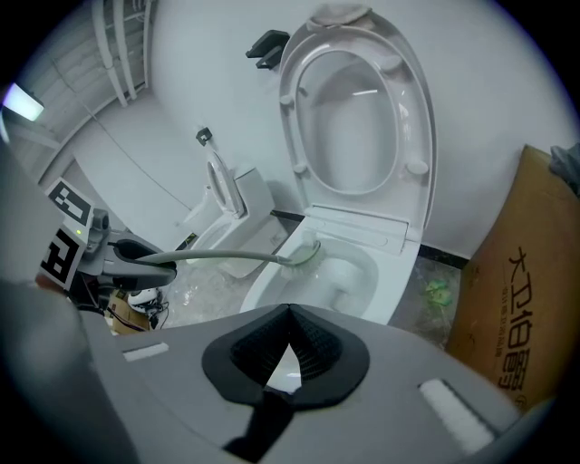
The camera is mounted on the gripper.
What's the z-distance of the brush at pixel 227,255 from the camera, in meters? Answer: About 0.200m from the camera.
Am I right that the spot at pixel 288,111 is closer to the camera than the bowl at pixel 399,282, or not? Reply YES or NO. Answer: NO
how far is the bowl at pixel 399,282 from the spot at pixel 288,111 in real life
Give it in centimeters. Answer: My estimate is 49.7cm.
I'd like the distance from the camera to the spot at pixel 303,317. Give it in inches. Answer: About 3.3in.
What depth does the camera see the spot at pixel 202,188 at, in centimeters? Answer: 202.2cm.
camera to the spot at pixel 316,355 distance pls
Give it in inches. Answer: Close to 2.7in.
